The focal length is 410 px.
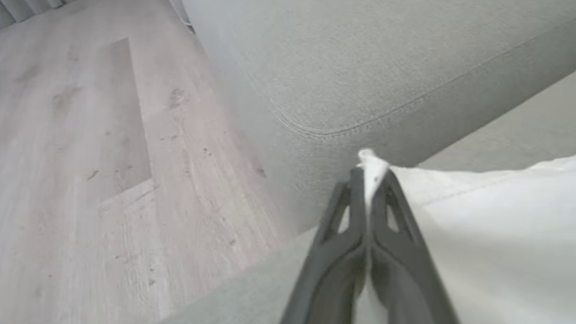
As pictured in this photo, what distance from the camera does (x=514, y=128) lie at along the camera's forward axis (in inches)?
11.73

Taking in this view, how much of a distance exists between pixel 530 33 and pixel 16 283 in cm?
106.1

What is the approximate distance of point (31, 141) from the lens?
1446mm

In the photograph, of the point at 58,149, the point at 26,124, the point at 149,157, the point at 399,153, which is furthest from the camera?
the point at 26,124

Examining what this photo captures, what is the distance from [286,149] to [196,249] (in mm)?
444

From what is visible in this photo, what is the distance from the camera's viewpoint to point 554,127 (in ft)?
0.897

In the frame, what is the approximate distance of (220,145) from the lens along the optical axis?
3.553ft

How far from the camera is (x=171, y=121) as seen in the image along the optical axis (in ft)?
4.120

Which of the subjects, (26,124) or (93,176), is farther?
(26,124)

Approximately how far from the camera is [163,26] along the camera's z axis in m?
1.961

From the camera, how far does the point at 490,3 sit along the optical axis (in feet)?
1.526

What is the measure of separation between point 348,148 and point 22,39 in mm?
2770

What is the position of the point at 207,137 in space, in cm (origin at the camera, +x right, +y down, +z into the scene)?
(-20.9, -6.7, 113.2)

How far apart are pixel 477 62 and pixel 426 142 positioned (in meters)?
0.112

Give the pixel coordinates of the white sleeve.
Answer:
(564, 263)

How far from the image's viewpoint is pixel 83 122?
56.81 inches

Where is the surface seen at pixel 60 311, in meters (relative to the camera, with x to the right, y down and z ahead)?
(-0.416, 0.277, 0.837)

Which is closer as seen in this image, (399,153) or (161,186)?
(399,153)
